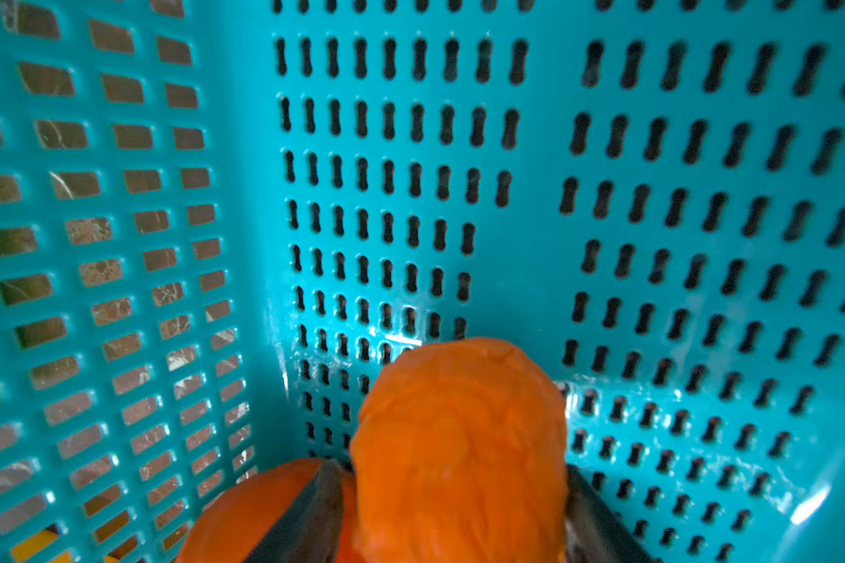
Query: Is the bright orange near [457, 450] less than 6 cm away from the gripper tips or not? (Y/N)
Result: Y
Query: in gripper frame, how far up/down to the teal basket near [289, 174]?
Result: 6.6 cm up
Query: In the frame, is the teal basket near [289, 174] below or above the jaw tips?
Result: above
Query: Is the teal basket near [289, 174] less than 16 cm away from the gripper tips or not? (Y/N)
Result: Y
